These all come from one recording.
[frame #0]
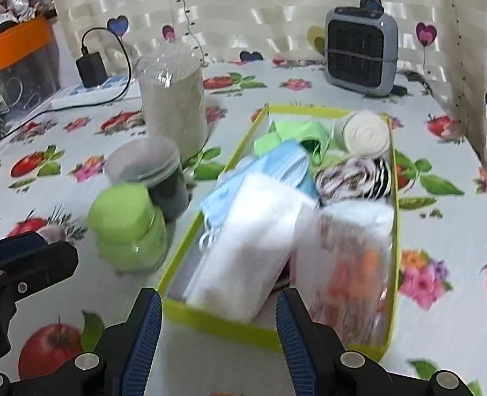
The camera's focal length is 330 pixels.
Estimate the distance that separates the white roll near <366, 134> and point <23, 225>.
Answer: 0.381 m
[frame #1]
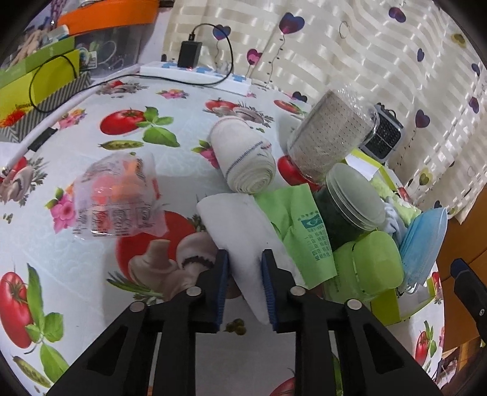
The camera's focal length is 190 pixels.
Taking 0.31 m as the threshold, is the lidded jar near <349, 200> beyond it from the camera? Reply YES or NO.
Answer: NO
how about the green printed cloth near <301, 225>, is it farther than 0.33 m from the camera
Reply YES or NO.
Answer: NO
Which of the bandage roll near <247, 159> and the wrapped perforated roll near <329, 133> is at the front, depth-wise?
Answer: The bandage roll
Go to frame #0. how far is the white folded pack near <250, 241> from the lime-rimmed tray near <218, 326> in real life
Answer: 0.059 m
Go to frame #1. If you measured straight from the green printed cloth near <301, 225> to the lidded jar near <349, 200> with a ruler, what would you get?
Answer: 0.045 m
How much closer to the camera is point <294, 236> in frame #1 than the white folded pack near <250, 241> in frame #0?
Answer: 0.063 m
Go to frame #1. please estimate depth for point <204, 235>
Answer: 0.142 m
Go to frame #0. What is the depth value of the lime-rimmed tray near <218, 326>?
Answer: 0.201 m
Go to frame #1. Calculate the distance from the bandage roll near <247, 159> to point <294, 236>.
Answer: 0.072 m
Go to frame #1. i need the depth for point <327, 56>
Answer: 0.328 m
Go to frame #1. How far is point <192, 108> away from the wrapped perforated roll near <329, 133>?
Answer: 0.199 m
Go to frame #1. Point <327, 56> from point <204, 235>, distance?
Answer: 0.513 m
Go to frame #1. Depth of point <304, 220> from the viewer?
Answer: 0.149 m
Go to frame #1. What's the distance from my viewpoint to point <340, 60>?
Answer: 0.332 m
